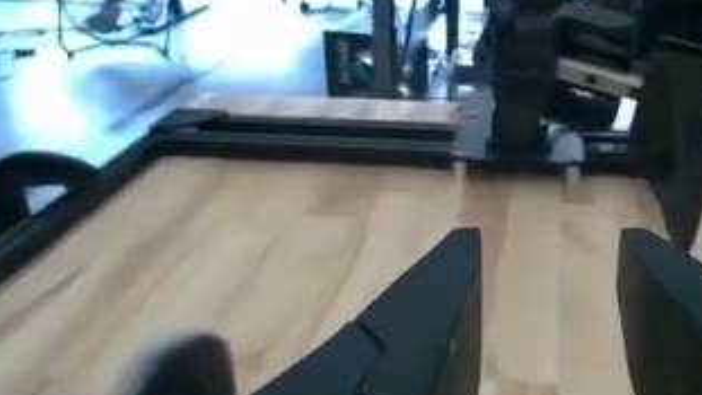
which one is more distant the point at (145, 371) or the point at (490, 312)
The point at (490, 312).
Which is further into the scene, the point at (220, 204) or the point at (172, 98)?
The point at (172, 98).
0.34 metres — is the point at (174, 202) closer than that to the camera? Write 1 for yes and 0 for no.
0
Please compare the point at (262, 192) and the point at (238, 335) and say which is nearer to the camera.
The point at (238, 335).
